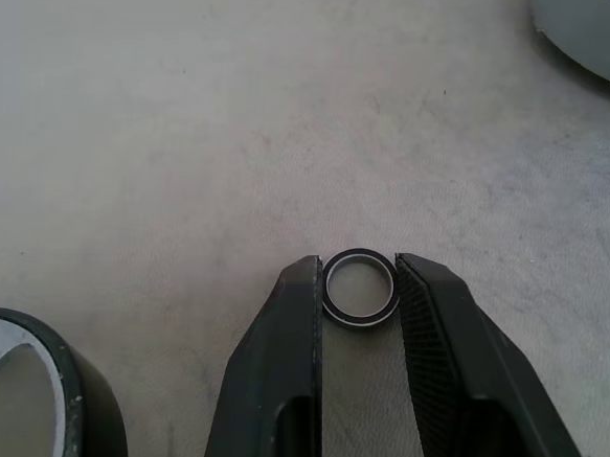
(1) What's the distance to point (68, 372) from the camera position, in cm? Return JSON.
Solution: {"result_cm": 6.5}
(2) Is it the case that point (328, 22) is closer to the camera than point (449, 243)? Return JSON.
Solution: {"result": false}
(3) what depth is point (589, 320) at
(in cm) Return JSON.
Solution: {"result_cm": 9.3}
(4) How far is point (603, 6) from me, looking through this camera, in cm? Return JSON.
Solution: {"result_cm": 11.4}
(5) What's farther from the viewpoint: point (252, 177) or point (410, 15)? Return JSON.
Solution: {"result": "point (410, 15)"}
